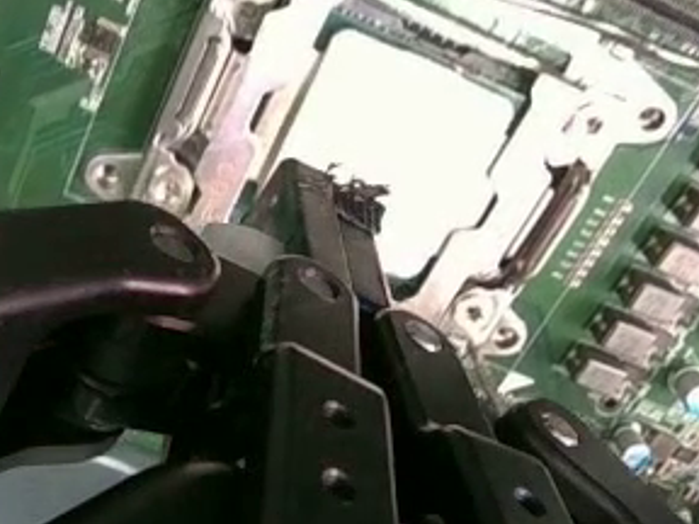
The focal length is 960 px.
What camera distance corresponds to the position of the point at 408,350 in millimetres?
125

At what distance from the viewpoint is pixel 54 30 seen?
7.12 inches

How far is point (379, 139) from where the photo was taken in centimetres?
18.7

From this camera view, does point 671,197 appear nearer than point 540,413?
No

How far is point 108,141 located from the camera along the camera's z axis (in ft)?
0.631

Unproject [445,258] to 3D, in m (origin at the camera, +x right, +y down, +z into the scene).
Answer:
(0.019, -0.001, 0.201)

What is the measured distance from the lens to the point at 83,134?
19.1 centimetres

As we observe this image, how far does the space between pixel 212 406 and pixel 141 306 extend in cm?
1.4

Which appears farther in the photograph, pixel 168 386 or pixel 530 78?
pixel 530 78

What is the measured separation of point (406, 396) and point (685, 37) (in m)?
0.112

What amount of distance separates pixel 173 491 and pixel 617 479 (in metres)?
0.059

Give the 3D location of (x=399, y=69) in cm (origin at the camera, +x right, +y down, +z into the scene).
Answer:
(0.9, -3.6, 18.2)

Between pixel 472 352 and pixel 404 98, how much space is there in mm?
66

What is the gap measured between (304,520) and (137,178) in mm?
127

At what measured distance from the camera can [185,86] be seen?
0.183 metres

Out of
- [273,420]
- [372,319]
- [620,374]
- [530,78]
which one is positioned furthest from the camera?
[620,374]

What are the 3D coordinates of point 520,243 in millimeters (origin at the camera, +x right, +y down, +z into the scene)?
(35, -4, 204)

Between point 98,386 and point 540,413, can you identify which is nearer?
point 98,386

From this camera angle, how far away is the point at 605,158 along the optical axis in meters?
0.198

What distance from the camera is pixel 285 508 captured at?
78 millimetres

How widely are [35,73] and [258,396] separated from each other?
0.379ft

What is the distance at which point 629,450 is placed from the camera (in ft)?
0.742

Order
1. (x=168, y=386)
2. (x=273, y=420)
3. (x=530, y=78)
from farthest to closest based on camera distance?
1. (x=530, y=78)
2. (x=168, y=386)
3. (x=273, y=420)
